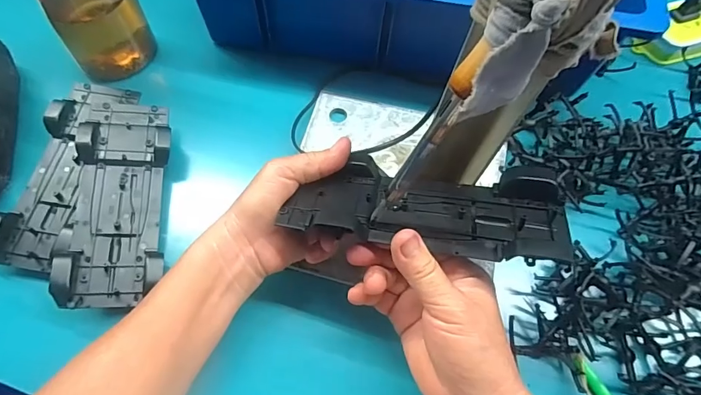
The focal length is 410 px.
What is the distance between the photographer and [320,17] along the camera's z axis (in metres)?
0.41

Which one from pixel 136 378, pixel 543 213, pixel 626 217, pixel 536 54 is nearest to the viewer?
pixel 536 54

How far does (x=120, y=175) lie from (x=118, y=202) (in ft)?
0.09

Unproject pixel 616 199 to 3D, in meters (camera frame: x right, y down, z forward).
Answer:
(0.243, 0.002, 0.407)

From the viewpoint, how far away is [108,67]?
1.463 feet

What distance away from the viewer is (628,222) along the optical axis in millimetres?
393

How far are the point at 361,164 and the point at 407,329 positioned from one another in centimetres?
12.7

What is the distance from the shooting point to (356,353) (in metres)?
0.34

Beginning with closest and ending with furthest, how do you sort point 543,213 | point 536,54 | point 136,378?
point 536,54 → point 136,378 → point 543,213

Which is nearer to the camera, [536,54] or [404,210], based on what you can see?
[536,54]

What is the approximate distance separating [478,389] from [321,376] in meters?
0.13

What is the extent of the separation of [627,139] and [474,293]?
0.760 ft

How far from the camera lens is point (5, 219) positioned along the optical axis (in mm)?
333

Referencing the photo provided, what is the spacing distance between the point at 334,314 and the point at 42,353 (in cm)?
23.8

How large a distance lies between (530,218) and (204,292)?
235mm

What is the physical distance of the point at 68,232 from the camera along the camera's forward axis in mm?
328

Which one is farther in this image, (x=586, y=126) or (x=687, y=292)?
(x=586, y=126)

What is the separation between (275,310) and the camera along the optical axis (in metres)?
0.34

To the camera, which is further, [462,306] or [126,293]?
[126,293]

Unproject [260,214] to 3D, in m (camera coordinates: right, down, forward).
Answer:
(-0.067, 0.012, 0.297)

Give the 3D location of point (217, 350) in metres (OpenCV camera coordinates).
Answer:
(-0.106, 0.120, 0.320)

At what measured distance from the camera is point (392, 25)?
0.40 metres

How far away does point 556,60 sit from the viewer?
21.1cm
